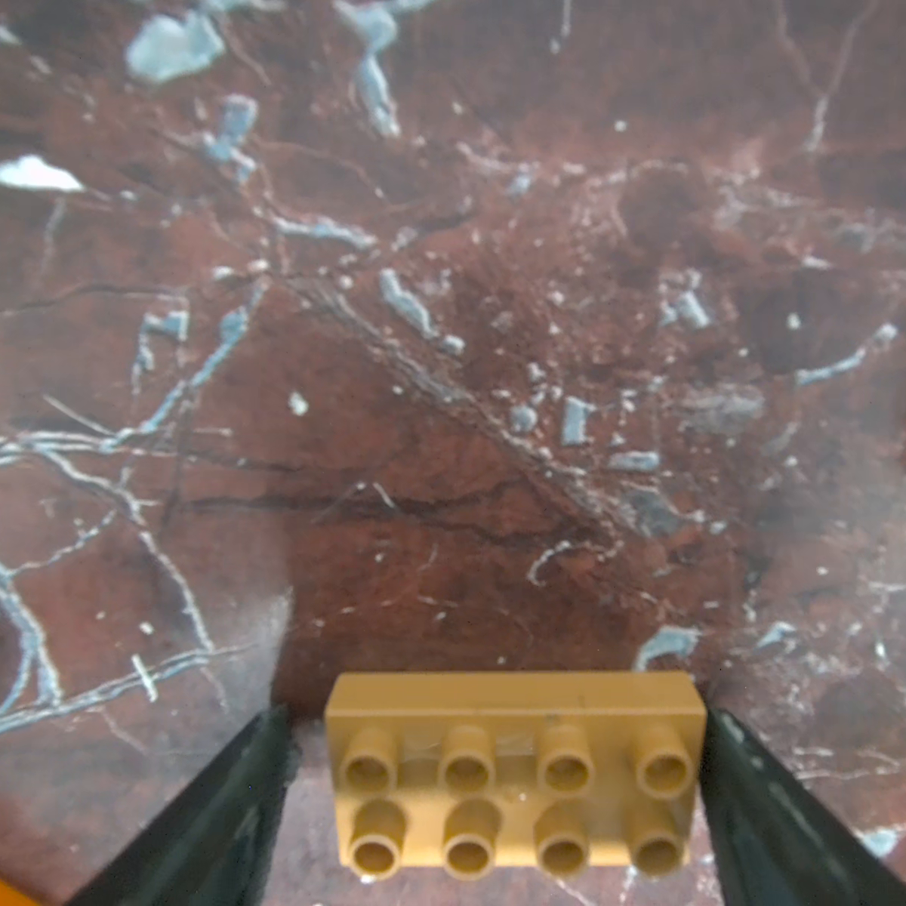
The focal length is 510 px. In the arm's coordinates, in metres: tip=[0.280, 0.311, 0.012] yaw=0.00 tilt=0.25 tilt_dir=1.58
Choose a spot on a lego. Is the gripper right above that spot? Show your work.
Lego: at (484, 768)
Where the gripper would land: (493, 735)
Gap right in the image ≈ -0.001 m
Gap up in the image ≈ 0.002 m
Image right, in the arm's axes = (cos(yaw), sin(yaw)) = (cos(0.00), sin(0.00)) = (1.000, 0.000)
Image up, in the arm's axes = (-sin(yaw), cos(yaw)) = (0.000, 1.000)
Move = gap right × image right + gap up × image up = -0.001 × (1.000, 0.000) + 0.002 × (0.000, 1.000) = (-0.001, 0.002) m
Goal = tip + move = (0.280, 0.311) + (-0.001, 0.002) = (0.279, 0.313) m
Length of the move = √((-0.001)² + 0.002²) = 0.002 m
Lined up (within 0.02 m)? 0.002 < 0.02, so yes
